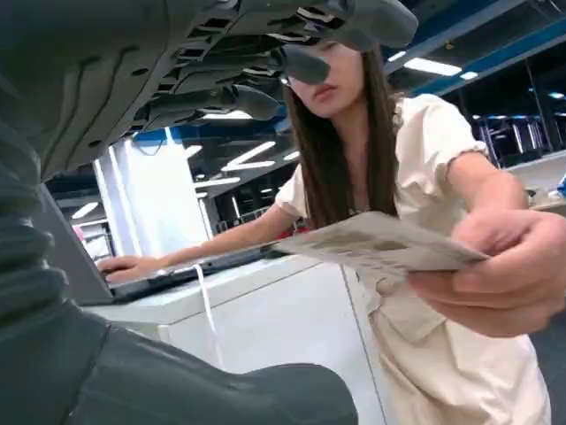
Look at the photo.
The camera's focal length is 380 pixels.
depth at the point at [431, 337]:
24 inches
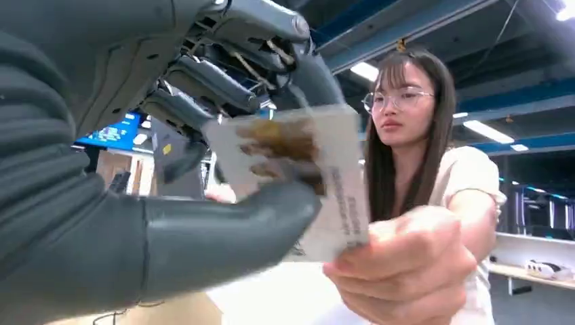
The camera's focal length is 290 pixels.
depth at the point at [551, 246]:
71 inches
